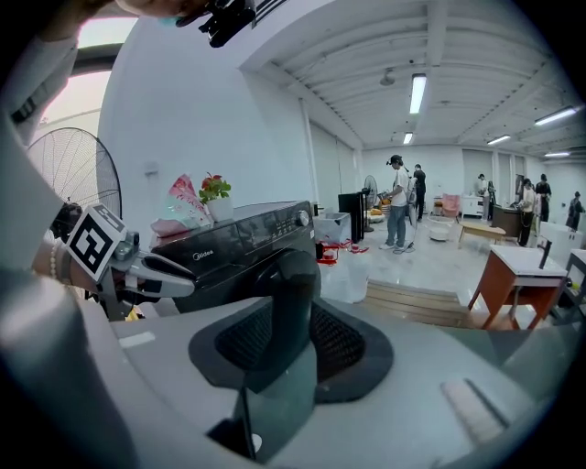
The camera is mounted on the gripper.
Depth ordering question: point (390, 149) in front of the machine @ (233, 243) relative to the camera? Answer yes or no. No
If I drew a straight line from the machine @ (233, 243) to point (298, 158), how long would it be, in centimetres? 175.9 centimetres
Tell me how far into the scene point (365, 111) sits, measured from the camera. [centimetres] 224.2 centimetres
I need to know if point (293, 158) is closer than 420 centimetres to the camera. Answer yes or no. Yes
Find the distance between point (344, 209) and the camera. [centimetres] 255.2 centimetres
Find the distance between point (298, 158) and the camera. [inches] 69.4 inches
